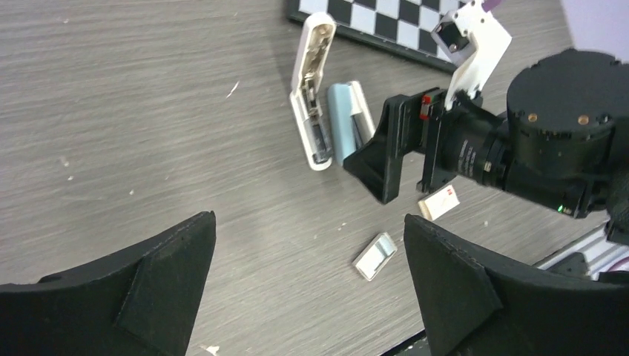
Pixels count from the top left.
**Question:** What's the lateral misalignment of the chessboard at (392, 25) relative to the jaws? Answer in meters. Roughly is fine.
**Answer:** Right 0.11 m

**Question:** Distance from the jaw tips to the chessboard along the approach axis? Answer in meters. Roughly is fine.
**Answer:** Approximately 0.37 m

